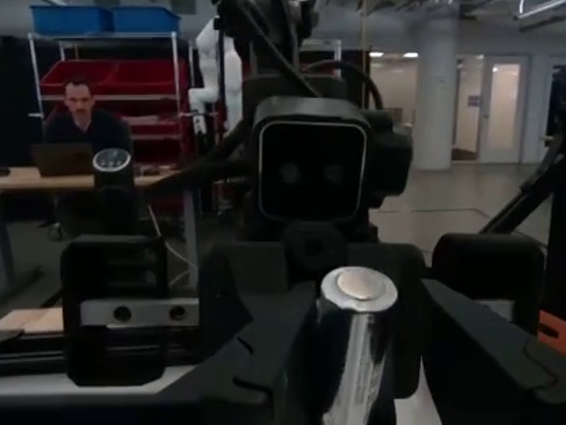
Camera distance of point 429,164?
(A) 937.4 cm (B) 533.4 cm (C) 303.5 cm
(B)
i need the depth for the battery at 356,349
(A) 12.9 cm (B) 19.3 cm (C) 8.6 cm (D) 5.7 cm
(C)
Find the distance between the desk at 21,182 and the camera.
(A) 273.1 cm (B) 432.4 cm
(A)
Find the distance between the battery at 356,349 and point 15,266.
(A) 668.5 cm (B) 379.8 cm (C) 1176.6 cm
(B)
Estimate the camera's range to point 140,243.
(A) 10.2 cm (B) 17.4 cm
(B)
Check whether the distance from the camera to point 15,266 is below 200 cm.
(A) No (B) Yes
(A)
